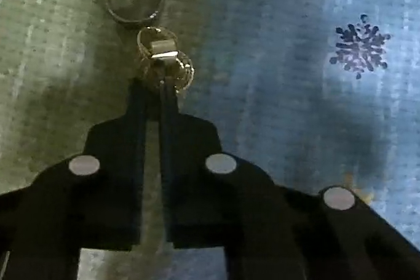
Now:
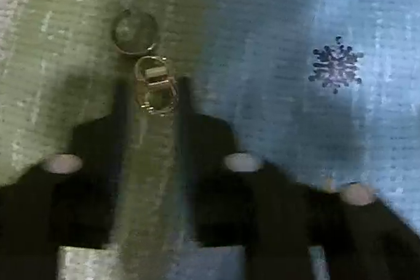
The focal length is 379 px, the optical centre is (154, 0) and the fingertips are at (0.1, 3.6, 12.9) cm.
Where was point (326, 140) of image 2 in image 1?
[348, 131]
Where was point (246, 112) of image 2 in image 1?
[258, 96]
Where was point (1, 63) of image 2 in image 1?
out of view
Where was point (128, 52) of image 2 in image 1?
[127, 19]
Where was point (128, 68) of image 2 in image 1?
[125, 38]
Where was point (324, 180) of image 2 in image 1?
[342, 176]
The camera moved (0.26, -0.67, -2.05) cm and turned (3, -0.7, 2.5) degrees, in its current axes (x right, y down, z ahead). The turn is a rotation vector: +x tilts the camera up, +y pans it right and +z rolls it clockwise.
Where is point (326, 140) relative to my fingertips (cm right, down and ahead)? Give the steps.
Match in image 1: (348, 131)
Lens distortion: too large to triangulate
Depth ~ 12.8 cm
Right of the camera ~ 6.7 cm
Down from the camera ~ 5.4 cm
From the fingertips = (right, down, depth) - fingertips = (6.7, 5.4, 12.8) - (0.1, 3.6, 12.9) = (6.6, 1.8, -0.1) cm
Between the fingers? no
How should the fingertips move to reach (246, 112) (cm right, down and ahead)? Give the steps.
Match in image 1: (258, 96)
Lens distortion: small
Corrected for the turn = (258, 96) rotated by (-3, 0.7, -2.5) degrees = (269, 113)
Parallax in x = 269 - 246 = 23 px
Pixels from centre = 269 - 154 = 115 px
Depth = (focal length * move right - pixels from centre * move ahead) / parallax = (379 * 0.26 - 115 * (-2.05)) / 23 = (98.54 - (-235.75)) / 23 = 334.29 / 23 = 14.5 cm
Right of the camera ~ 3.7 cm
Down from the camera ~ 4.5 cm
From the fingertips = (right, down, depth) - fingertips = (3.7, 4.5, 14.5) - (0.1, 3.6, 12.9) = (3.6, 0.9, 1.6) cm
Between the fingers? maybe
